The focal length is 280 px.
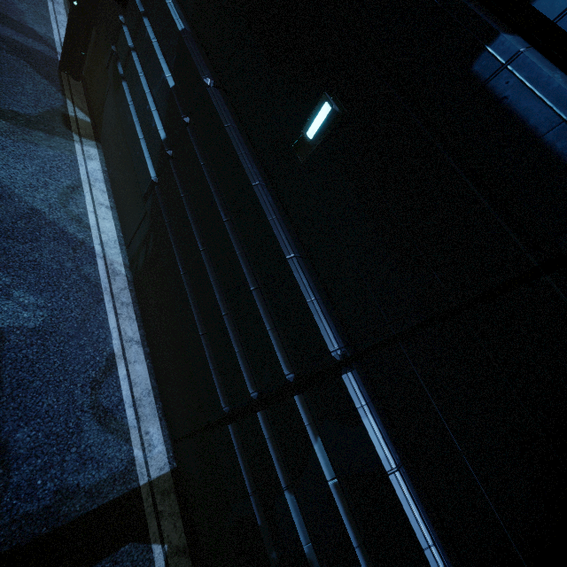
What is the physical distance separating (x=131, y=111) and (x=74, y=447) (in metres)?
8.92

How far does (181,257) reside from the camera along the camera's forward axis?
259 inches

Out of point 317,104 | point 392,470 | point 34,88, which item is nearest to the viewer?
point 392,470

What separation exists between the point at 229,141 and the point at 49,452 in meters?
7.14

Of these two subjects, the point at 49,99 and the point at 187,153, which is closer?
the point at 187,153

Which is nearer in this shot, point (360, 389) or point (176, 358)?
point (360, 389)

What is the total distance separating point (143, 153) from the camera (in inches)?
308

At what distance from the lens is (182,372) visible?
22.4ft

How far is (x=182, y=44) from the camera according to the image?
6359mm

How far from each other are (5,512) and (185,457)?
3.11 metres

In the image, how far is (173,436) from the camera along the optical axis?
7.16m

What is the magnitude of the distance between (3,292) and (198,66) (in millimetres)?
6795

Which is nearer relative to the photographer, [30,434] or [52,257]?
[30,434]

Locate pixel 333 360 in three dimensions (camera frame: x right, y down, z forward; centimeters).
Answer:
(67, 103, 382)

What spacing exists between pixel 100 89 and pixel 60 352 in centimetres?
1025

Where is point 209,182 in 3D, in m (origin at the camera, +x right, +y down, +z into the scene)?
(-1.49, -2.02, 5.70)

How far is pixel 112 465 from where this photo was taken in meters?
6.29

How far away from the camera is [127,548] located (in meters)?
5.75

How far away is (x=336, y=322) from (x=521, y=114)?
291cm

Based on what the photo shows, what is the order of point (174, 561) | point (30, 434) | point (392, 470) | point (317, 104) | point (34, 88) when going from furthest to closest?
point (34, 88)
point (174, 561)
point (30, 434)
point (317, 104)
point (392, 470)

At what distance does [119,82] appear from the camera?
9047 mm

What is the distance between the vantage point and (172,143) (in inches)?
267

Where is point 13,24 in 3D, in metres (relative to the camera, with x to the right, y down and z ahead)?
(-10.87, -10.44, 11.42)
